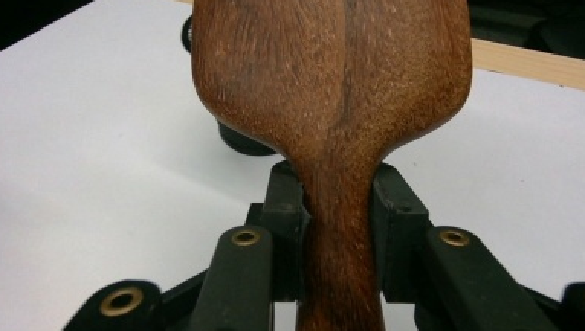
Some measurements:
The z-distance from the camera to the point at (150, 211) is 10.2 inches.
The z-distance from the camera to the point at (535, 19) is 59.6 inches.
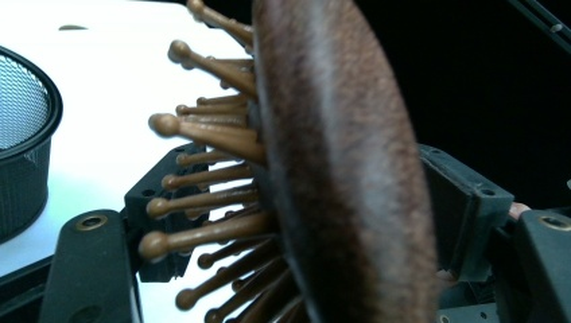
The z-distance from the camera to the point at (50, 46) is 12.0 inches.
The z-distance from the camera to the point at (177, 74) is 15.4 inches.
